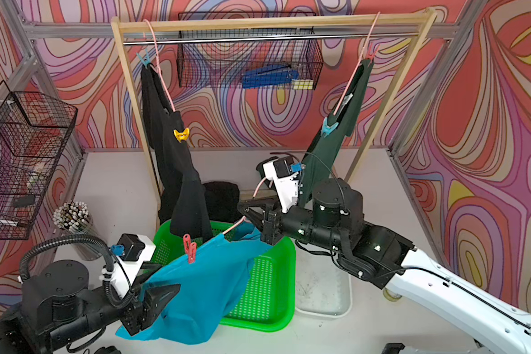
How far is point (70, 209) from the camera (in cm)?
83.6
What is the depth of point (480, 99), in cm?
85.4
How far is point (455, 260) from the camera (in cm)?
95.6
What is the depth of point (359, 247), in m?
0.506
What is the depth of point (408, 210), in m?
1.067
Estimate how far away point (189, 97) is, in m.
1.107
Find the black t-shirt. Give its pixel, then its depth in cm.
(186, 205), 68.1 cm
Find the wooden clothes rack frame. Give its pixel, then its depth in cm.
(120, 26), 60.6 cm
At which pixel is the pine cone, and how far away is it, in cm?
(60, 215), 82.3 cm
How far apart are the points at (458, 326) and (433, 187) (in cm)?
72.1
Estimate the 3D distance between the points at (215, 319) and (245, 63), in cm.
73.2
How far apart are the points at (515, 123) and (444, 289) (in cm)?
54.8
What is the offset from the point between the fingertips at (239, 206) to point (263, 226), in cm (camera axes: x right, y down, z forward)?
4.3, 3.2, -4.5
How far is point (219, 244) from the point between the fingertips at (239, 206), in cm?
8.2
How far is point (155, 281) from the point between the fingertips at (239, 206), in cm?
20.8
